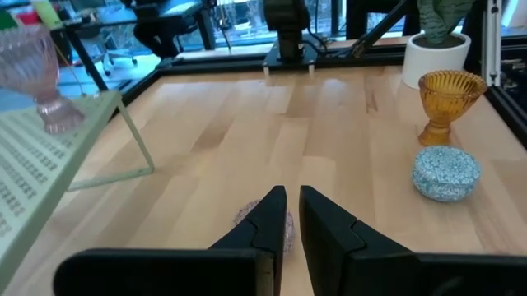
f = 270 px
Q1. Picture-wise, does getting the pink stemmed holder @ x=28, y=54 to the patterned holder @ x=447, y=171 require moving it down or up?
A1. down

Q2. Where is the patterned holder @ x=447, y=171 relative to the pink stemmed holder @ x=28, y=54 in the image, left or right?
A2. right

Q3. Along the gripper's pointing axis, does a displacement of 10 inches bring the fingertips beyond the plane level with the patterned holder @ x=447, y=171?
A3. Yes

